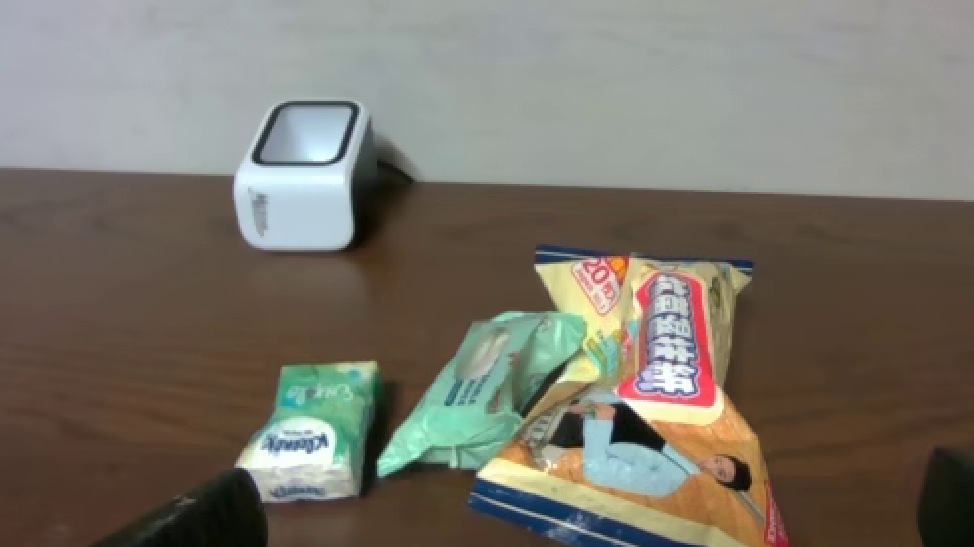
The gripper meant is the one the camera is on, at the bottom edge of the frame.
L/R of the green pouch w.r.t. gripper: Left.
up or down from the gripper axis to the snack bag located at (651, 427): Down.
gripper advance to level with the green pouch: 0.185 m.
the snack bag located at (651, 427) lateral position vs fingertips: 0.031 m to the right.
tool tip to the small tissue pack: 0.230 m.
